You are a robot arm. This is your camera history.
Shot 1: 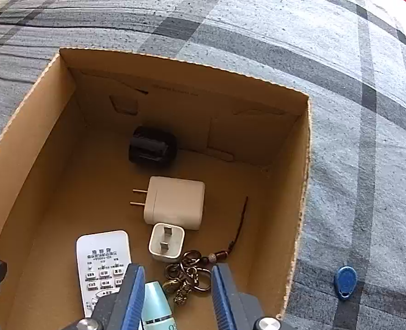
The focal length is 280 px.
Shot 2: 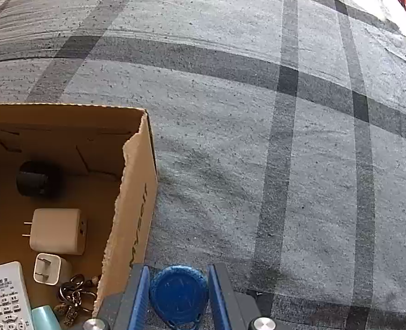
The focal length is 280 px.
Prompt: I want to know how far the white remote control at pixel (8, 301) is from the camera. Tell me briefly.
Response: The depth is 190mm.

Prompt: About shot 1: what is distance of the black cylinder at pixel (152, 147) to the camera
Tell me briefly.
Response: 258mm.

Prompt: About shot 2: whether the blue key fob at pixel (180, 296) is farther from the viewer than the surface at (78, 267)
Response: Nope.

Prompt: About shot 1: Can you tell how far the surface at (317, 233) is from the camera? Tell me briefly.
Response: The surface at (317, 233) sits about 264mm away.

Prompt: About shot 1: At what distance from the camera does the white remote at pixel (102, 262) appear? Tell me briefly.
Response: 210mm, roughly.

